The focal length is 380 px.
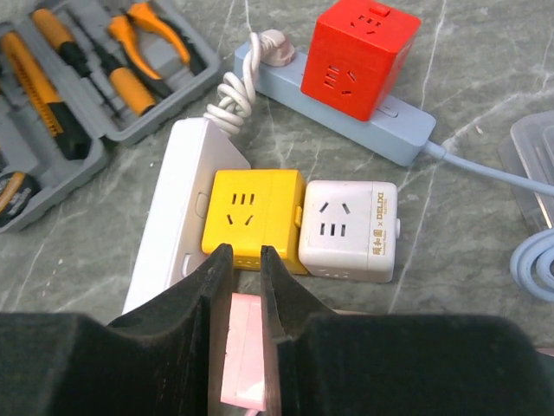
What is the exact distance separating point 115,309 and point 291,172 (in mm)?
190

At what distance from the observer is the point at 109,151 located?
1.120 ft

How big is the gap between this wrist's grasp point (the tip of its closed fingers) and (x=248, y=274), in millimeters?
161

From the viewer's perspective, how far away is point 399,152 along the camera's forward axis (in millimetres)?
296

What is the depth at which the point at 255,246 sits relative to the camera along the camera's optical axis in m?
0.230

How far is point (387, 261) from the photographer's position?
0.699ft

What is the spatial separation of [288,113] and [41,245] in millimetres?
252

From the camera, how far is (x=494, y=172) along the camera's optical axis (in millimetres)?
280

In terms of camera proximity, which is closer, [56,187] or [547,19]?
[56,187]

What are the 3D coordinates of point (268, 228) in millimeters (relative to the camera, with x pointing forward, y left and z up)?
(231, 5, -12)

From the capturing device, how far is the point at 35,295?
0.312 m

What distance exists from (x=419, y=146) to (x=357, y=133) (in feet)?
0.158

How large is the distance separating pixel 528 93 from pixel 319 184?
0.763 ft

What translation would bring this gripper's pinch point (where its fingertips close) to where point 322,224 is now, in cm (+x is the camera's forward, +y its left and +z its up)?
(7.6, -3.9, 0.9)

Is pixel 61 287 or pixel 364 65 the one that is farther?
pixel 61 287

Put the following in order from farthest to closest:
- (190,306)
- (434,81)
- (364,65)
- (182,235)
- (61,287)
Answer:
(434,81) → (61,287) → (364,65) → (182,235) → (190,306)

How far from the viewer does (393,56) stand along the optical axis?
24.1cm

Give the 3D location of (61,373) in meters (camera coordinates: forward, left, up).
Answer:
(0.030, 0.018, -0.014)

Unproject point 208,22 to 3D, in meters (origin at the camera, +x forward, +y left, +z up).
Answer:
(0.375, 0.070, 0.188)

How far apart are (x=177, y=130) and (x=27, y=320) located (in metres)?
0.237

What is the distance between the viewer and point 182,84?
0.346m

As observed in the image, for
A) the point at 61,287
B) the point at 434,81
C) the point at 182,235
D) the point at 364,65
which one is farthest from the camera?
the point at 434,81

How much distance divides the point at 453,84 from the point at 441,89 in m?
0.012

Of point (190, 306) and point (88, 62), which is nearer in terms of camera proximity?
point (190, 306)

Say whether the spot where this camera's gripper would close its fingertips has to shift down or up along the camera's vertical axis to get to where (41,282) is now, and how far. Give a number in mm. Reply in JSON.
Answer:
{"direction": "down", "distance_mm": 47}

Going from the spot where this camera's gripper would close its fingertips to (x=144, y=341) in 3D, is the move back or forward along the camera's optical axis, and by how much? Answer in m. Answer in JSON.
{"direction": "back", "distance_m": 0.107}

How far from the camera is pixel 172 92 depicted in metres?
0.341
